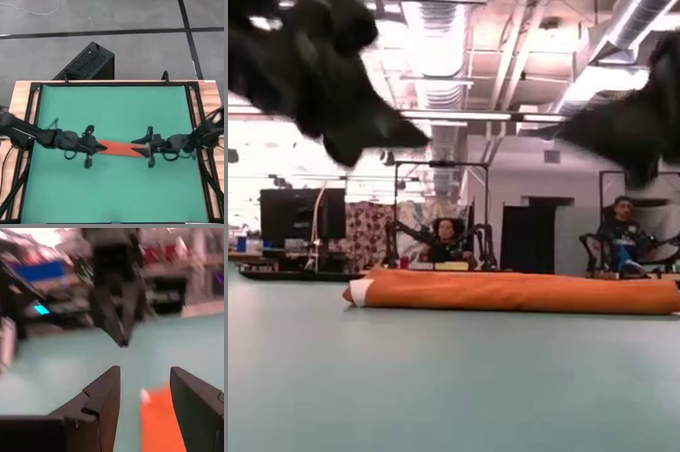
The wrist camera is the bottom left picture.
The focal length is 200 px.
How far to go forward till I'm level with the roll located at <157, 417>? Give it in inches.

6.1 inches or so.

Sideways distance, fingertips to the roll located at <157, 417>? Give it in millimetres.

40 millimetres to the right, more or less.

